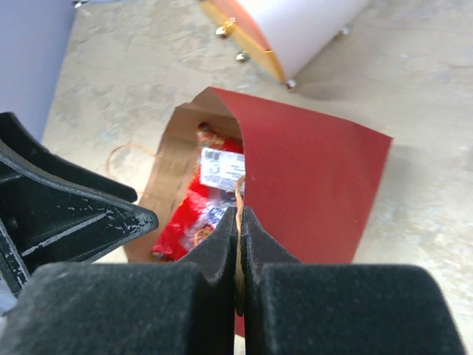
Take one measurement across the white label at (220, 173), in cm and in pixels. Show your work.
Physical size: about 5.6 cm
Edges: (218, 188), (225, 151)
Size in the image = sqrt((225 - 218)^2 + (188 - 151)^2) = 38 px
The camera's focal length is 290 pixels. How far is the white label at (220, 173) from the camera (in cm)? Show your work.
Depth = focal length * physical size / size in the image = 290 * 5.6 / 38 = 42.7 cm
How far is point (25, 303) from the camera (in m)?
0.032
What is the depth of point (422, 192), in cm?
42.3
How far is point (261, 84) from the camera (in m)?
0.544
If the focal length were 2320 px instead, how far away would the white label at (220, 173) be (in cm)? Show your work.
Depth = focal length * physical size / size in the image = 2320 * 5.6 / 38 = 341.9 cm
